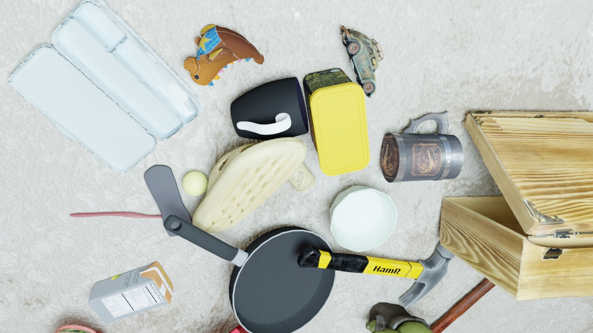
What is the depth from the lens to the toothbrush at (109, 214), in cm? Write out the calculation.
Opposite edges: (69, 214), (160, 214)
Actual size across the line of sight ≈ 15.1 cm
Size in the image = 160 - 69 = 91 px
Focal length ≈ 430 px
Depth = focal length · actual size / size in the image = 430 · 15.1 / 91 = 71.4 cm
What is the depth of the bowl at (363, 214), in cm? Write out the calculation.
Opposite edges: (329, 218), (397, 218)
Actual size across the line of sight ≈ 11.7 cm
Size in the image = 397 - 329 = 68 px
Depth = focal length · actual size / size in the image = 430 · 11.7 / 68 = 74.0 cm
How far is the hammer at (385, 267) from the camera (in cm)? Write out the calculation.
Opposite edges: (297, 259), (453, 256)
Actual size across the line of sight ≈ 29.0 cm
Size in the image = √((453 - 297)² + (259 - 256)²) = 156 px
Depth = focal length · actual size / size in the image = 430 · 29.0 / 156 = 79.9 cm
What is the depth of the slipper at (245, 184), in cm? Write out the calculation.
Opposite edges: (194, 212), (305, 157)
Actual size across the line of sight ≈ 19.0 cm
Size in the image = √((305 - 194)² + (212 - 157)²) = 124 px
Depth = focal length · actual size / size in the image = 430 · 19.0 / 124 = 65.9 cm
